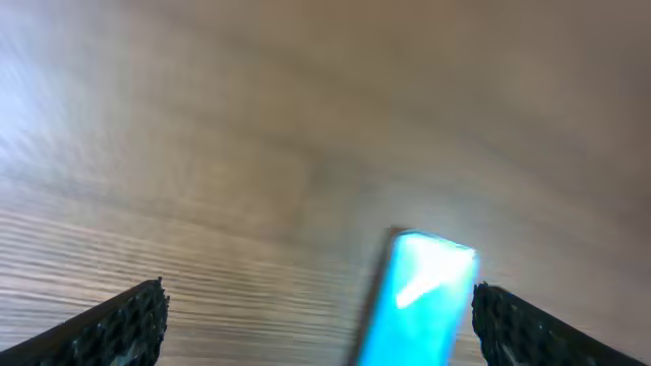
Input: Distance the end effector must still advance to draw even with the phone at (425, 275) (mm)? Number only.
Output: 94
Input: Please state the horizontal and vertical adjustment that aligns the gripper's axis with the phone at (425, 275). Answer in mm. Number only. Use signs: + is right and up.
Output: (64, -74)
